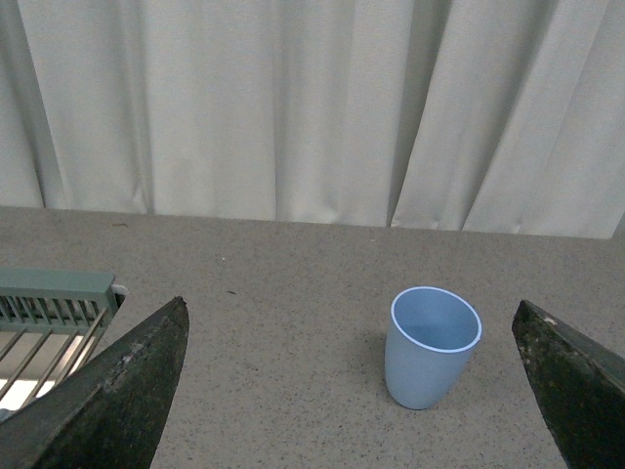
I need to move sideways to line up with the blue cup @ (435, 327), and the move is 0.115 metres to the right.
Measured in the wrist cam image, the blue cup @ (435, 327)'s vertical distance from the end effector's aim line is 0.207 metres down.
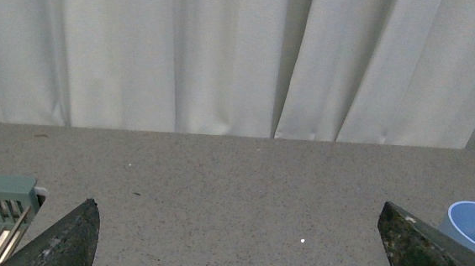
I need to move sideways to line up with the blue cup @ (461, 216), and the move is 0.283 metres to the right.
Measured in the wrist cam image, the blue cup @ (461, 216)'s vertical distance from the end effector's aim line is 0.189 metres down.
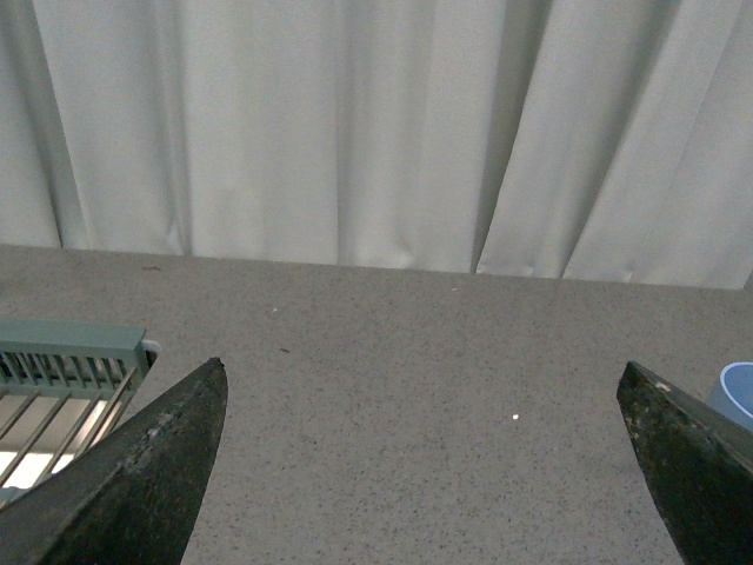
I need to move sideways to line up with the blue cup @ (731, 397), and the move is 0.255 metres to the right.
Measured in the wrist cam image, the blue cup @ (731, 397)'s vertical distance from the end effector's aim line is 0.176 metres down.
